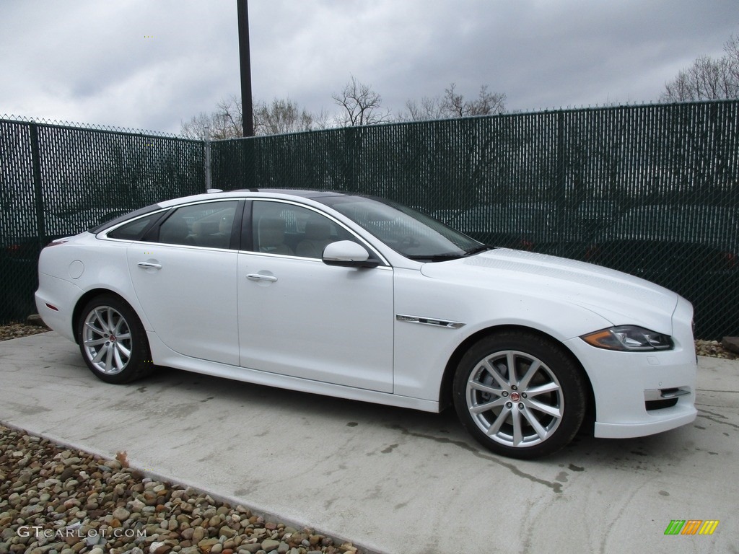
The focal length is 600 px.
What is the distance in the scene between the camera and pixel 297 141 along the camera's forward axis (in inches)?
324

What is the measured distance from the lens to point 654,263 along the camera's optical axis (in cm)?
616

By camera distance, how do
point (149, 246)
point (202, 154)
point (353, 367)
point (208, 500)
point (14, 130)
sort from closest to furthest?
point (208, 500) < point (353, 367) < point (149, 246) < point (14, 130) < point (202, 154)

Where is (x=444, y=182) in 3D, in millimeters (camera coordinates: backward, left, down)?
(-7102, -880, -1110)

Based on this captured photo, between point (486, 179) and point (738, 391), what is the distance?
10.9ft

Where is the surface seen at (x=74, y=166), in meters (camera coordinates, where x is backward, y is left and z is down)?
(-7.40, 3.62, -1.36)

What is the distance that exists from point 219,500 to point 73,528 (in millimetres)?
671

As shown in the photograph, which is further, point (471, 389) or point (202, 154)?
point (202, 154)

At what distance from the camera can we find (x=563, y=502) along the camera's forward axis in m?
2.97

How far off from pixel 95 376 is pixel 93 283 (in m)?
0.83

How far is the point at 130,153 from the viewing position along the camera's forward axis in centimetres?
804

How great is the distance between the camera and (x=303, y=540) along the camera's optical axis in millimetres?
2701

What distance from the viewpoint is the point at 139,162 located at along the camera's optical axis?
8.16 metres

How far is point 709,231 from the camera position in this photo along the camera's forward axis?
19.5ft

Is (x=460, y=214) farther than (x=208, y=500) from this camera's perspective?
Yes

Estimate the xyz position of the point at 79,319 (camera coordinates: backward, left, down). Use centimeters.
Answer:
(-490, 236, 35)

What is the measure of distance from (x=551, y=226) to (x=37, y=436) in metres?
5.10

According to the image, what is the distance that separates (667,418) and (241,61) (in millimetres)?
8862

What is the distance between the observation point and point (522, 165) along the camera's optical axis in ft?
21.8

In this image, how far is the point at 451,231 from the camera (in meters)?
4.65

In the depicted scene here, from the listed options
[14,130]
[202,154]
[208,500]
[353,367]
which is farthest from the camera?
[202,154]

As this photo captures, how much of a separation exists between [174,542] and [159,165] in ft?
21.9

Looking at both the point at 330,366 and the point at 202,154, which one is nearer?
the point at 330,366
